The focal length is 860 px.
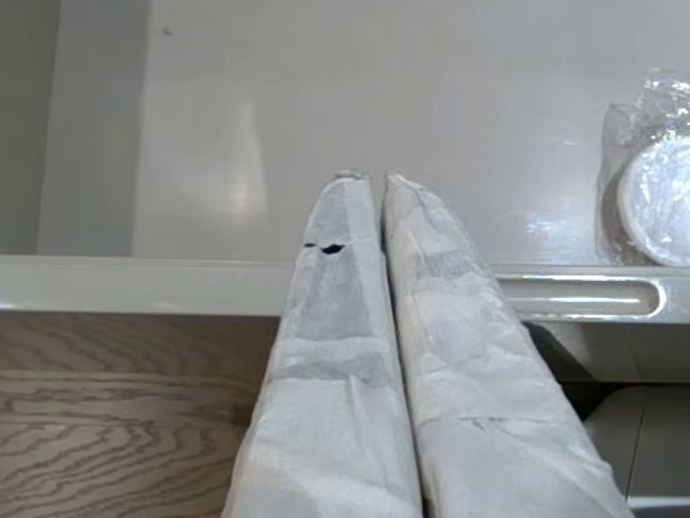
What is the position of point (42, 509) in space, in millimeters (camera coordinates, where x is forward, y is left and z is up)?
(880, 313, -259)

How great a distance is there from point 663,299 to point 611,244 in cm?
22.7

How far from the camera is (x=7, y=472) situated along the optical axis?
0.89m

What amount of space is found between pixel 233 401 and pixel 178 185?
38.3cm

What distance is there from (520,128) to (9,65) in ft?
1.04

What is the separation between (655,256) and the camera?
0.53 metres

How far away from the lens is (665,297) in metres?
0.32

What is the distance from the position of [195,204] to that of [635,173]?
10.78 inches

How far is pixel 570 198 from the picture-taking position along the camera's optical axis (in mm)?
555

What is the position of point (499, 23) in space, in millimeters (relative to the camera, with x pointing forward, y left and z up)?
(584, -104, 159)

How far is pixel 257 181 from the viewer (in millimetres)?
553

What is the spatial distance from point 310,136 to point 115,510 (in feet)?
1.69

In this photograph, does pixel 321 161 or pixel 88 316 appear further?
pixel 321 161

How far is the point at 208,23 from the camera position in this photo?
0.58 metres

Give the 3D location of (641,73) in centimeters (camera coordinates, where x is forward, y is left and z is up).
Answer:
(57.8, -19.7, 12.3)

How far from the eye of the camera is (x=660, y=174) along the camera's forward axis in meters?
0.53

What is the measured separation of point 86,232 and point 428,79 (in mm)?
245

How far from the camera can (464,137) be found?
0.56 m

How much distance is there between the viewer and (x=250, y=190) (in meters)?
0.55

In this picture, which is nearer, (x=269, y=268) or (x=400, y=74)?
(x=269, y=268)
